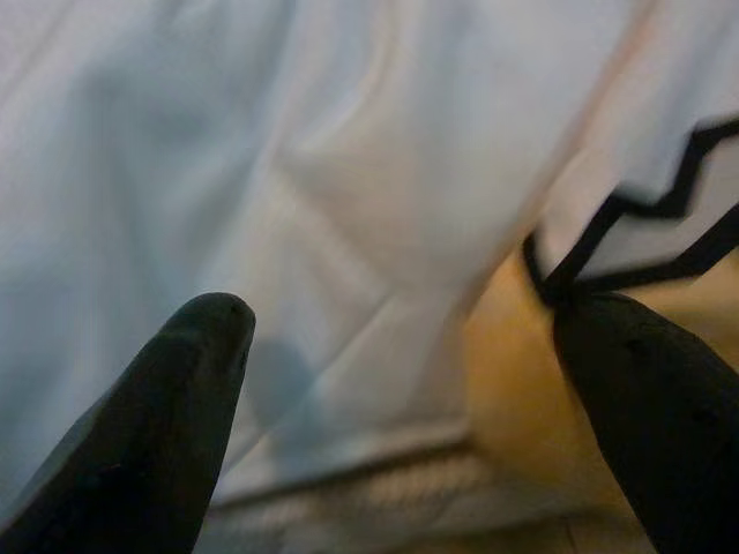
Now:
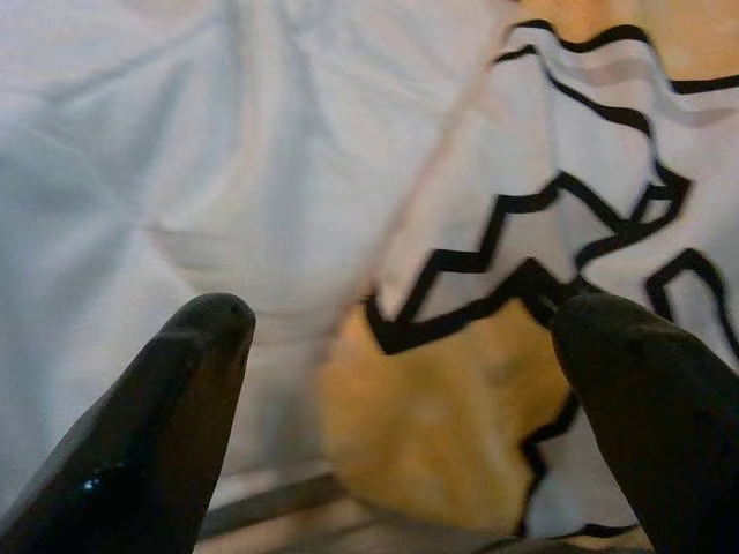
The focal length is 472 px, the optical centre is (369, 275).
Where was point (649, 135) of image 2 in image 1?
out of view
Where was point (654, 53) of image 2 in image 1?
out of view
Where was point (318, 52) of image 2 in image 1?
out of view
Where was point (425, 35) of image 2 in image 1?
out of view
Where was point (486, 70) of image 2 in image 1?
out of view
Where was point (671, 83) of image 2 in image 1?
out of view
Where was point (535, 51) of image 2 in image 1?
out of view
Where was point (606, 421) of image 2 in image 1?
on the gripper
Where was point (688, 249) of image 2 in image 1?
out of view
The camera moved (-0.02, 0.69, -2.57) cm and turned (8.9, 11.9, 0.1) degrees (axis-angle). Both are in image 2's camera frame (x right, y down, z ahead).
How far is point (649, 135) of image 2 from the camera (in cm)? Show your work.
Match in image 1: out of view, so can't triangulate
Depth by eye ≈ 14.7 cm
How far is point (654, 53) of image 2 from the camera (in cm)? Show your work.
Match in image 1: out of view, so can't triangulate
Depth by eye ≈ 16.3 cm
